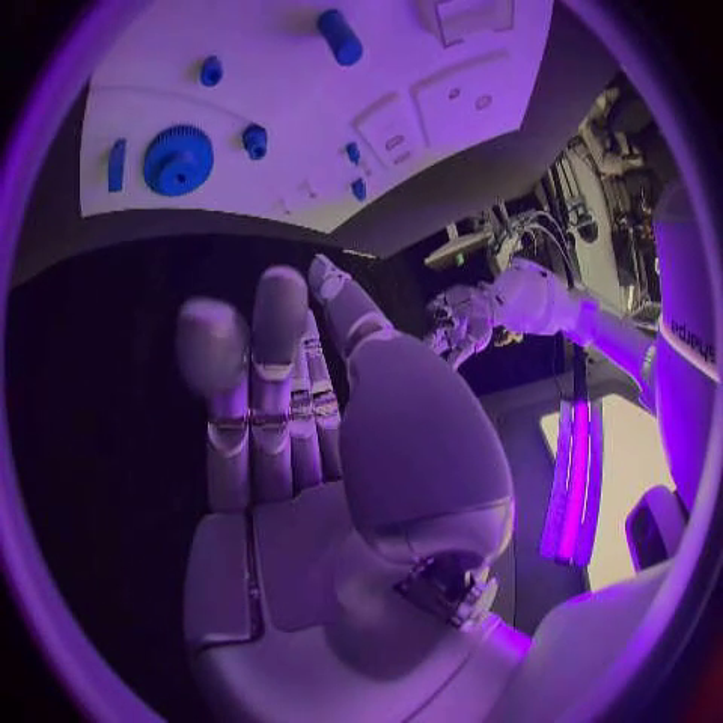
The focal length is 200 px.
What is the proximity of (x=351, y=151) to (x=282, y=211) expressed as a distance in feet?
0.395

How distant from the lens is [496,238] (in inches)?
45.94

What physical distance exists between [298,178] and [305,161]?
2.5 centimetres

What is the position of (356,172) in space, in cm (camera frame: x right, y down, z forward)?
(0.1, -20.6, 23.3)

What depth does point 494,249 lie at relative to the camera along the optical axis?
3.844 ft

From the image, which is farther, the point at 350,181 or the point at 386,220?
the point at 386,220

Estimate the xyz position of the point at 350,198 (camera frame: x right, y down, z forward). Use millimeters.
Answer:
(-9, -210, 288)

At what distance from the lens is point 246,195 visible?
0.605 feet

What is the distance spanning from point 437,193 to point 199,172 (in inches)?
16.73

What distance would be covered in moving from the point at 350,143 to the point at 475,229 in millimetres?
1620

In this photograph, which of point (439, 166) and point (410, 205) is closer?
point (439, 166)

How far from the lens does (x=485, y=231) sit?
4.171 ft

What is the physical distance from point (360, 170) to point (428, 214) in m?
0.313

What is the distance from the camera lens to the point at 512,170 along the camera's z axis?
29.4cm

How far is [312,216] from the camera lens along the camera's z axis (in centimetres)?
29.5

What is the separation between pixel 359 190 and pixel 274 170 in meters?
0.126

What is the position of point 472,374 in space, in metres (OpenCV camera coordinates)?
(1.554, 0.147, 2.449)

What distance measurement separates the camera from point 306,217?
0.293 metres

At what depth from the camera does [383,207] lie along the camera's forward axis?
358 mm

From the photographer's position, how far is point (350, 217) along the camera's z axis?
356 mm
